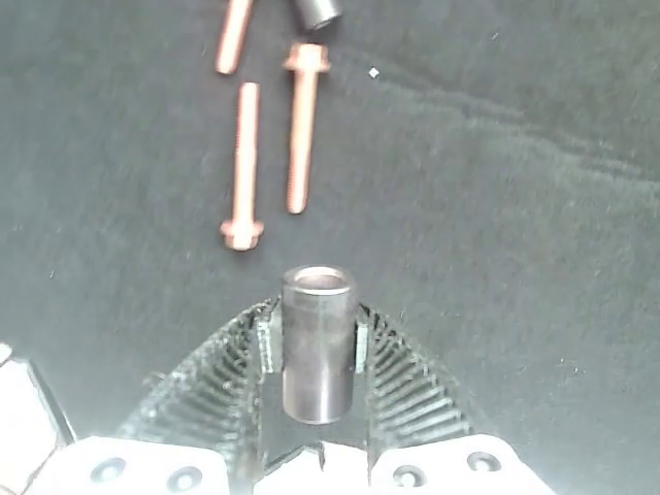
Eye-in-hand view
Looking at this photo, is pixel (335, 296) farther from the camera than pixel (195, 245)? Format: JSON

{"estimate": false}

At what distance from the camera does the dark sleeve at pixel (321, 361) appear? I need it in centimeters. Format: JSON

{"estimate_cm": 11.9}

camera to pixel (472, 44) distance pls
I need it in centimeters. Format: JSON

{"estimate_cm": 21.5}

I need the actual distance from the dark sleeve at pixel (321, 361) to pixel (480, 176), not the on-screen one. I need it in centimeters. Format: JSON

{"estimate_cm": 15.2}

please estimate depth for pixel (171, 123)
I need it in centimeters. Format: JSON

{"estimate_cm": 22.8}

